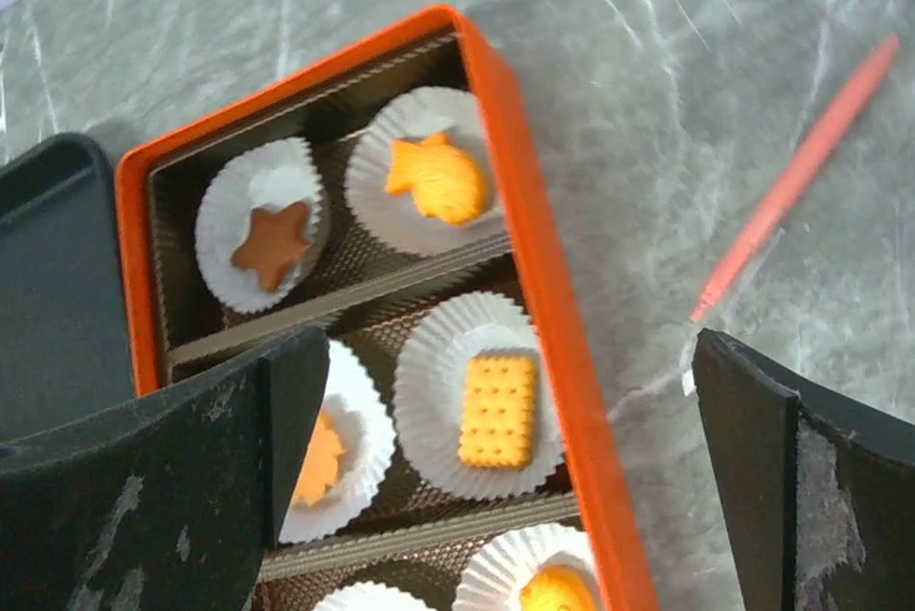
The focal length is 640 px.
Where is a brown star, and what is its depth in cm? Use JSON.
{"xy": [269, 252], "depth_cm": 33.0}
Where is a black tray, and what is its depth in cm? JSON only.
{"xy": [15, 340], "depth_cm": 41.0}
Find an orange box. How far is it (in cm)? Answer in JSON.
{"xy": [595, 471], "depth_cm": 24.1}
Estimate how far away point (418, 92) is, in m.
0.311
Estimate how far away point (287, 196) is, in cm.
32.9
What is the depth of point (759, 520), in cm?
10.8
